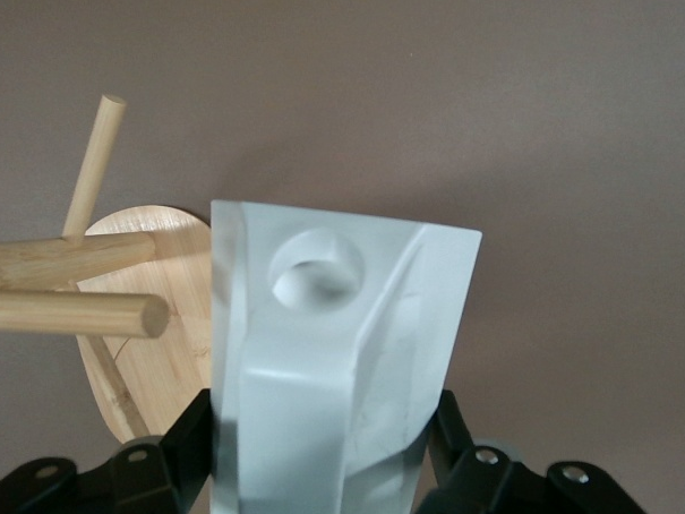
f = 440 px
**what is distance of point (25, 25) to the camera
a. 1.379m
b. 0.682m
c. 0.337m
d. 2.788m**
c

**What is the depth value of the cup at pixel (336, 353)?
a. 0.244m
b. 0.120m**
b

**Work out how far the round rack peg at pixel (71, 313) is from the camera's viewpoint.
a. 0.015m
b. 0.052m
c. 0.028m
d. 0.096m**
d

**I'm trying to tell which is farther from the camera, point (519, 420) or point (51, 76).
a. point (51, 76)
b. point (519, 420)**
b

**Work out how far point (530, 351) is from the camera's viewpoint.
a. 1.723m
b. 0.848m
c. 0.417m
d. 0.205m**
c

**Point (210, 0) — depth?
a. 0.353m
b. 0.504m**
a

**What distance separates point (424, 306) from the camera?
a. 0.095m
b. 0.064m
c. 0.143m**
c

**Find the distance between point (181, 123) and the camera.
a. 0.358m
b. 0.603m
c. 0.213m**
a

